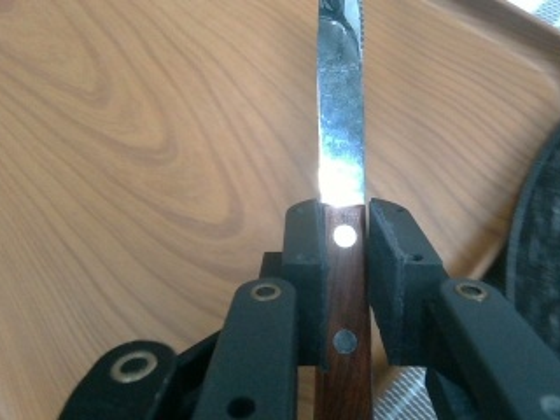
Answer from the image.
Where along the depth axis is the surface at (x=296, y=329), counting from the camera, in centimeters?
6.2
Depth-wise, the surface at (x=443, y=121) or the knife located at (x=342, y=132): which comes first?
knife located at (x=342, y=132)
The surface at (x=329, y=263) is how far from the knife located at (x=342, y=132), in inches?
1.3
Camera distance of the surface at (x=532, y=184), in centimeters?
12.1
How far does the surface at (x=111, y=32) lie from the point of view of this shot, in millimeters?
197
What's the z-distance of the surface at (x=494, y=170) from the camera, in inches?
5.7
